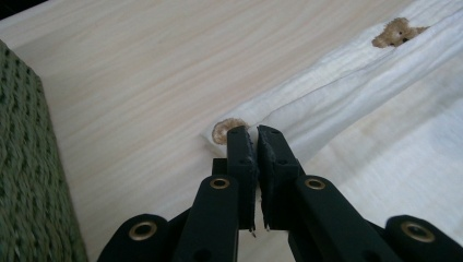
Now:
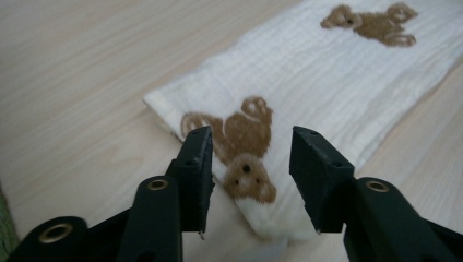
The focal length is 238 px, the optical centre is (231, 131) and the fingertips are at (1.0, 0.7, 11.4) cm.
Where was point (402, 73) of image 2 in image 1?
out of view
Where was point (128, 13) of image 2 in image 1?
[199, 43]
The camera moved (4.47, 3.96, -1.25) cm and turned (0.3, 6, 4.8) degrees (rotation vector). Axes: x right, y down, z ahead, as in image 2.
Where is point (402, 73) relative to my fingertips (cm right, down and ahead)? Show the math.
Match in image 1: out of view, so can't triangulate
Depth by eye ≈ 19.2 cm
Right of the camera = (x - centre x) * depth / focal length = (402 - 231) * 19.2 / 238 = 13.8 cm
Down from the camera = (y - centre y) * depth / focal length = (73 - 131) * 19.2 / 238 = -4.7 cm
From the fingertips = (right, down, depth) - fingertips = (13.8, -4.7, 19.2) - (1.0, 0.7, 11.4) = (12.8, -5.4, 7.8) cm
Between the fingers? no
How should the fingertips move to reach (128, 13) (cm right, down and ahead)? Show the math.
Match in image 1: (199, 43)
Lens distortion: small
Corrected for the turn = (199, 43) rotated by (-0.3, -6, -4.8) degrees = (166, 47)
Disparity in x = 166 - 128 = 38 px
Pixels from centre = 166 - 231 = -65 px
Depth = (focal length * move right - pixels from centre * move ahead) / disparity = (238 * 4.47 - (-65) * (-1.25)) / 38 = (1063.86 - 81.25) / 38 = 982.61 / 38 = 25.9 cm
Right of the camera ≈ -11.3 cm
Down from the camera ≈ -12.9 cm
From the fingertips = (right, down, depth) - fingertips = (-11.3, -12.9, 25.9) - (1.0, 0.7, 11.4) = (-12.3, -13.6, 14.5) cm
Between the fingers? no
